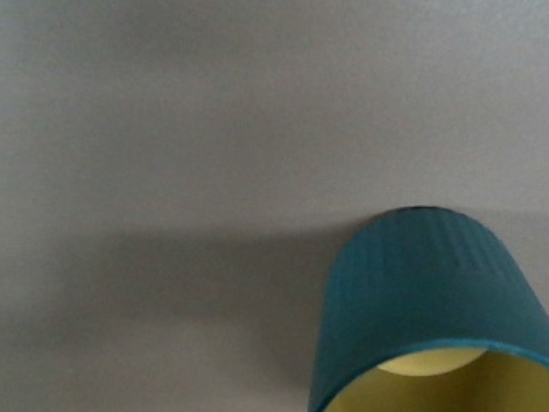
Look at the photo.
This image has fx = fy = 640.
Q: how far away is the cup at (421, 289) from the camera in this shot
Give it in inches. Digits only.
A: 6.9
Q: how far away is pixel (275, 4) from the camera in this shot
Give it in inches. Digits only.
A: 8.2
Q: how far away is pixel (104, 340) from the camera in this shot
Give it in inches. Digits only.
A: 10.4
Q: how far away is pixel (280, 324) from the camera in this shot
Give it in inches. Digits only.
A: 9.9
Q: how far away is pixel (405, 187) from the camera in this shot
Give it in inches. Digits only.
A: 8.9
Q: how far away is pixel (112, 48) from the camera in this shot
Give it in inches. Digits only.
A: 8.7
